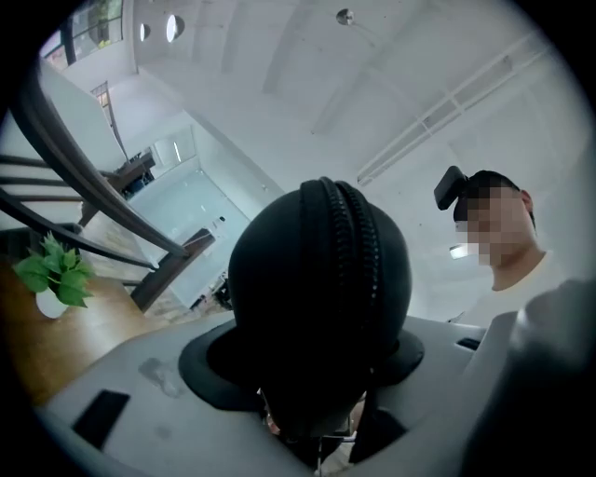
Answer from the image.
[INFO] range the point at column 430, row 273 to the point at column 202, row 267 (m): 4.62
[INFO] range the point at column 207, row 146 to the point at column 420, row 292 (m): 5.87
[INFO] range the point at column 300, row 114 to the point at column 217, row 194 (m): 2.49
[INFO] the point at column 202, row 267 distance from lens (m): 2.53
